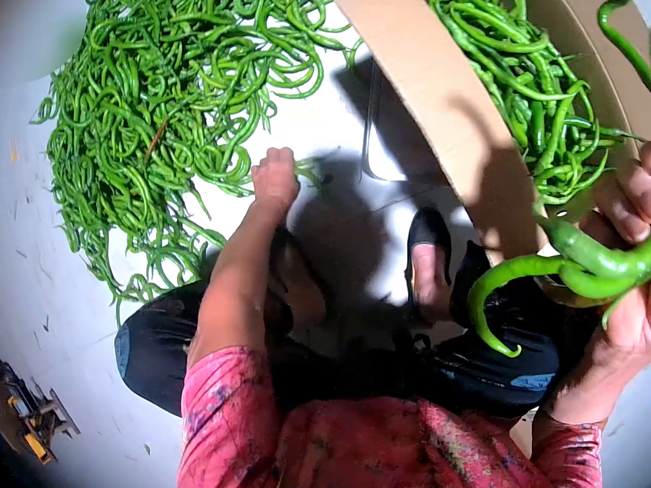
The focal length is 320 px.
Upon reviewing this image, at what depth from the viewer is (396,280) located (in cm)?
68.0

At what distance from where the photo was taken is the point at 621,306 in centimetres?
11.8

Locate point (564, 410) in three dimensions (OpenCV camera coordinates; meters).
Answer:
(0.243, 0.173, 0.223)

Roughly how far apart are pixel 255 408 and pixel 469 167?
11.60 inches

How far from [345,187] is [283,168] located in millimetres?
152

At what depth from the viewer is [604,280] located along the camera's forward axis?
0.090 meters

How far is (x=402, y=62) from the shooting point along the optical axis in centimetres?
25.3

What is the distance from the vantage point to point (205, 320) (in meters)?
0.307

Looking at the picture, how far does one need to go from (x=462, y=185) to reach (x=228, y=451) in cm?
30.7

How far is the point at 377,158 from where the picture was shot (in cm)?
53.4

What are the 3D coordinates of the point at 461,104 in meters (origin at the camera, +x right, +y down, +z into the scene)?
(0.129, -0.140, 0.269)

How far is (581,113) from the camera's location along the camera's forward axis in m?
0.341

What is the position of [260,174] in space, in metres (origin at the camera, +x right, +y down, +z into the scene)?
(-0.118, -0.124, 0.548)

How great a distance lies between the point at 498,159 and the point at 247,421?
344 mm

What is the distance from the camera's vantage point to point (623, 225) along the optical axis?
0.316 ft

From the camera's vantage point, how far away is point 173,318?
32.8cm
